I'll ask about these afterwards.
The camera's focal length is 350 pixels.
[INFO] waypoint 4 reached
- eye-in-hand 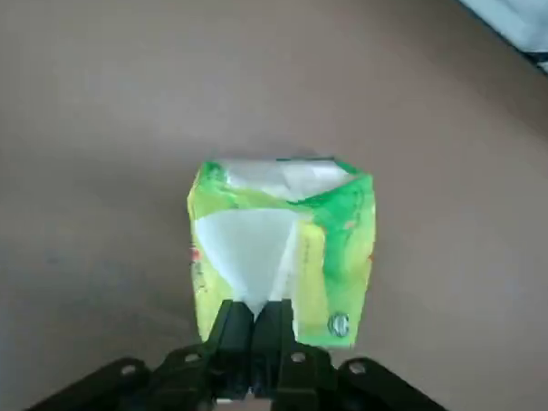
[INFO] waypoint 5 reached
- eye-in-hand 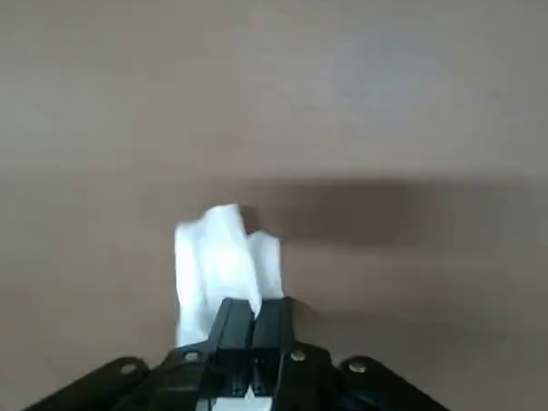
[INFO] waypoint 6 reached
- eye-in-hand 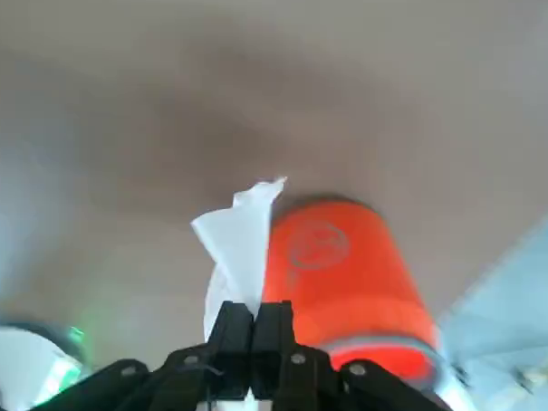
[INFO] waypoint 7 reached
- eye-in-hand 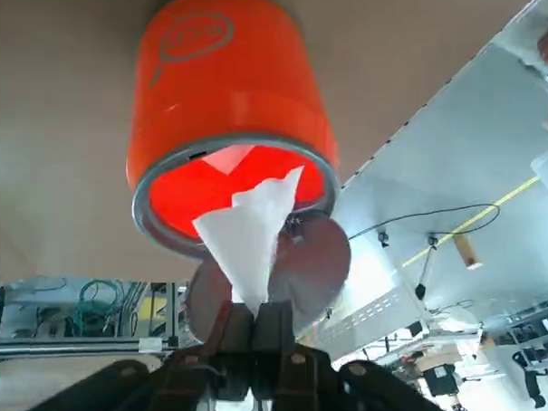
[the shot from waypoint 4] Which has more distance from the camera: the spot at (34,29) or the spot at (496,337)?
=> spot at (496,337)
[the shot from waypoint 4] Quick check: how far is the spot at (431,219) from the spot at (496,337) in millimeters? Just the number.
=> 127
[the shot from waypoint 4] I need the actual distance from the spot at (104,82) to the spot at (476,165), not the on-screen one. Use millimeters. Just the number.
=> 290
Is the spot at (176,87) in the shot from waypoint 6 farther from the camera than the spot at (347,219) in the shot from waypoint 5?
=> Yep
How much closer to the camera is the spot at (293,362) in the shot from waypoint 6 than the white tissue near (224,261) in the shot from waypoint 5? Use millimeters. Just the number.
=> 65
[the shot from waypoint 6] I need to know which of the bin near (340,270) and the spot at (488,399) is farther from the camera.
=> spot at (488,399)
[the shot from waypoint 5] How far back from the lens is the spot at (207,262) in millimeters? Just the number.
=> 167
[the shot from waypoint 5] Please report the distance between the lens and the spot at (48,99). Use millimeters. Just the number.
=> 190
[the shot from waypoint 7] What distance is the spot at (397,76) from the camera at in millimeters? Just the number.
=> 445
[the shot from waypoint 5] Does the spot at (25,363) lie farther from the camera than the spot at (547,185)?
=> Yep
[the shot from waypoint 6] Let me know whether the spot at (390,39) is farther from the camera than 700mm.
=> Nope
